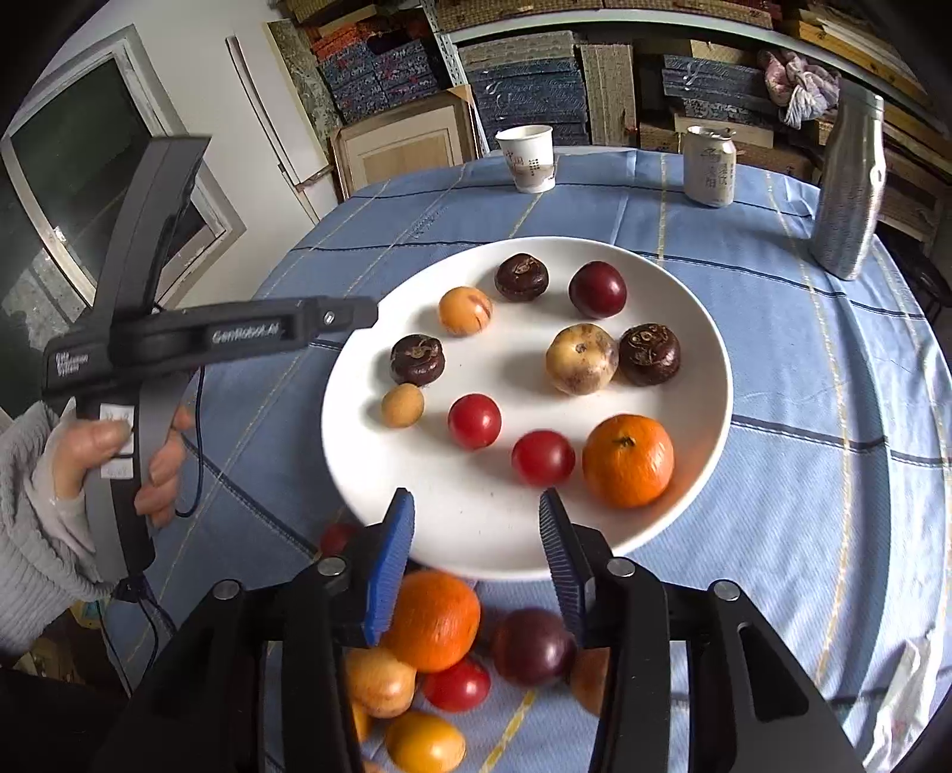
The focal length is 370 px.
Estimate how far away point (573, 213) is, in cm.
36.2
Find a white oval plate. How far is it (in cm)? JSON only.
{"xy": [477, 519], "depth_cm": 18.9}
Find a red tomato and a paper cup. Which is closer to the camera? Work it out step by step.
Red tomato: at (474, 417), depth ≈ 19.8 cm
Paper cup: at (527, 146), depth ≈ 35.5 cm
Compare the depths: 19.8 < 35.5
Closer: red tomato
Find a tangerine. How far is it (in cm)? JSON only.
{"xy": [629, 452], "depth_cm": 14.7}
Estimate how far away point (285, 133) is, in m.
1.010
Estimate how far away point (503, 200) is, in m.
0.422
